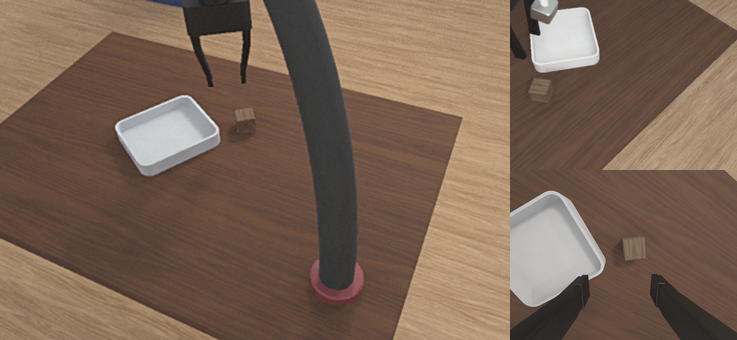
<question>What's the distance between the cube at 634,248 and the tray at 549,249? (Unit: cm) Number only.</question>
<answer>17.8</answer>
<question>Camera distance of the cube at 634,248? (Unit: cm) Number only.</question>
<answer>19.3</answer>
<question>How far off is the tray at 549,249 from whoever took this picture? (Unit: cm) Number only.</question>
<answer>22.1</answer>
<question>Tell me how much more distant the spot at 604,314 is than the spot at 657,190. (Unit: cm) Number only.</question>
<answer>6.3</answer>
